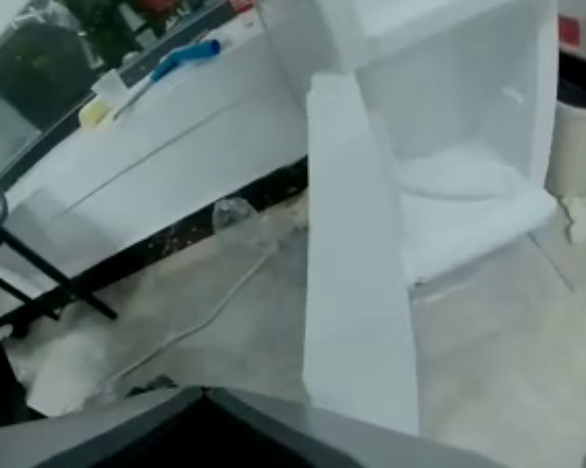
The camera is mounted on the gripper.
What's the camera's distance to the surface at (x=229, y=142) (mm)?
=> approx. 658 millimetres
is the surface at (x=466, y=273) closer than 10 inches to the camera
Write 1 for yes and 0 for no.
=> 0
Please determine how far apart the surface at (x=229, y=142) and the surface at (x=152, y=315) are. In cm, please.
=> approx. 46.8 centimetres
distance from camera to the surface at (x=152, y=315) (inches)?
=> approx. 28.6 inches
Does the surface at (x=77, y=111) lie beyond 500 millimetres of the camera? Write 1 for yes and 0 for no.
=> 1
